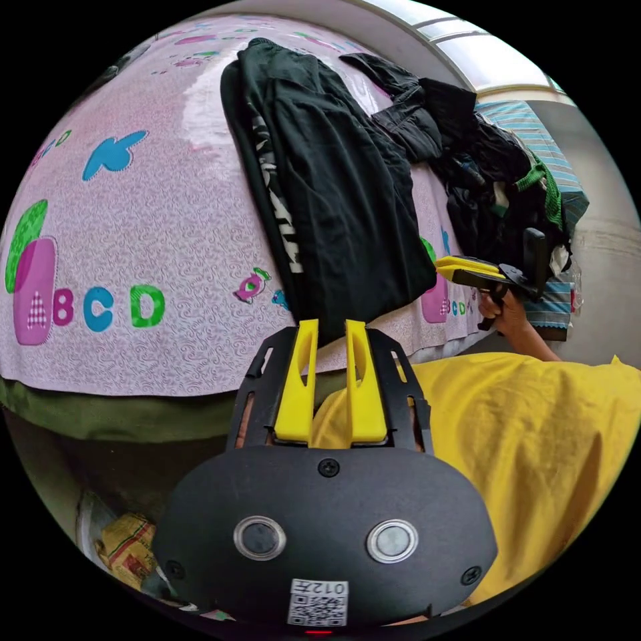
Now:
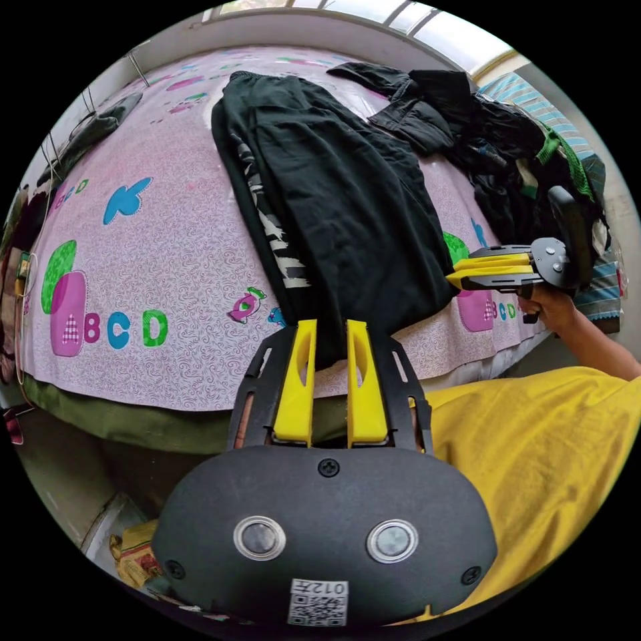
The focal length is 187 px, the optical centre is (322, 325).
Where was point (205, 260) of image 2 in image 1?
[211, 233]
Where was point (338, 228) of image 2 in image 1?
[341, 220]
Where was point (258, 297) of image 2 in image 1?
[263, 278]
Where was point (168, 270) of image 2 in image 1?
[164, 240]
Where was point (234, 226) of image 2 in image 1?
[242, 201]
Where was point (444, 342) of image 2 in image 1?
[410, 329]
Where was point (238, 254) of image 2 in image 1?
[245, 231]
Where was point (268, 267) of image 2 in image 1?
[275, 249]
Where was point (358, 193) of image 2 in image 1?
[359, 193]
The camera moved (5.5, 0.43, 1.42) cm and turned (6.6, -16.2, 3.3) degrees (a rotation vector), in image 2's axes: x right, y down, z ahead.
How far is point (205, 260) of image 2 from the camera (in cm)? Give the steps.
In image 1: (211, 233)
Lens distortion: too large to triangulate
Depth by eye ≈ 16.0 cm
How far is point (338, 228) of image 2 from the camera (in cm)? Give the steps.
In image 1: (341, 220)
Lens distortion: too large to triangulate
Depth by eye ≈ 17.9 cm
